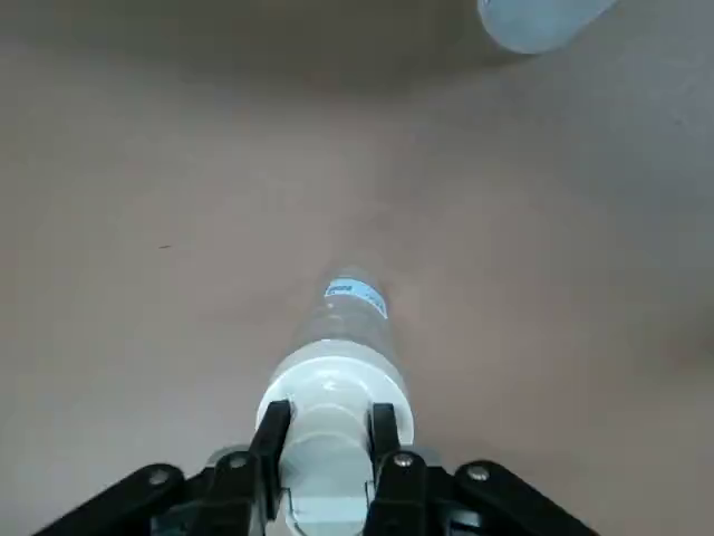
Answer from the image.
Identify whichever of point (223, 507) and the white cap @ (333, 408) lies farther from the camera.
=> the white cap @ (333, 408)
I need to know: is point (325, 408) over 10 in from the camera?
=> no
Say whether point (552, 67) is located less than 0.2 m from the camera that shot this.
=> no
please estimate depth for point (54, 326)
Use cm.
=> about 38.4 cm
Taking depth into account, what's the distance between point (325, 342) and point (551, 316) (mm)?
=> about 283 mm
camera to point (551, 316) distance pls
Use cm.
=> about 38.2 cm
